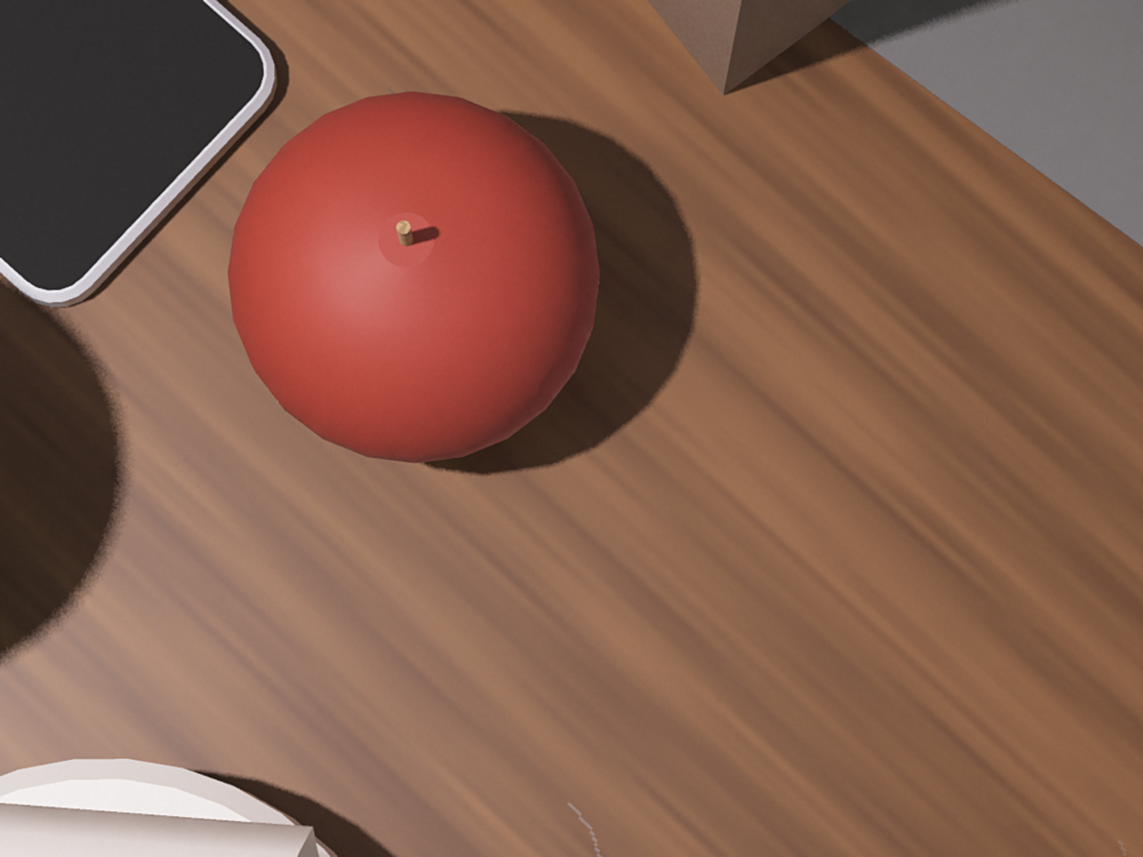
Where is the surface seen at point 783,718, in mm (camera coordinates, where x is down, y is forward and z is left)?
(58, 613, -42)

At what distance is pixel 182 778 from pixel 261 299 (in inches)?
3.59

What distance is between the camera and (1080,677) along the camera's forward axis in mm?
615

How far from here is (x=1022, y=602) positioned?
2.024 ft

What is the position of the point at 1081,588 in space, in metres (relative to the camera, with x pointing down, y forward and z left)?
(0.032, 0.617, -0.102)

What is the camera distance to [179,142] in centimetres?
62.3

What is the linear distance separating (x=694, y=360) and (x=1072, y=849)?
12.3cm

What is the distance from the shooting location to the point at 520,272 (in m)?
0.566

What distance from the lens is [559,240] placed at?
1.880 ft

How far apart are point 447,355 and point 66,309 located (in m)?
0.102

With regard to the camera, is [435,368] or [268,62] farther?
[268,62]

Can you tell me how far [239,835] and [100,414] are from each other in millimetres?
226

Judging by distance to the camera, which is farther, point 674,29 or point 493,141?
point 674,29

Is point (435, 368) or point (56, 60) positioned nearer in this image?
point (435, 368)

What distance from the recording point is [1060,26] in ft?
2.085

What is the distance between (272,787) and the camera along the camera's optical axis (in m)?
0.611

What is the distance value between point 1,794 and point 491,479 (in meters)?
0.116

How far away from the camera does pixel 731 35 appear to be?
0.593 meters

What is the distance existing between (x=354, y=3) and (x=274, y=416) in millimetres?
88

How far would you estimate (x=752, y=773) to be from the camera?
2.006 ft

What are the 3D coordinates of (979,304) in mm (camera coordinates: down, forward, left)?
(-25, 627, -83)
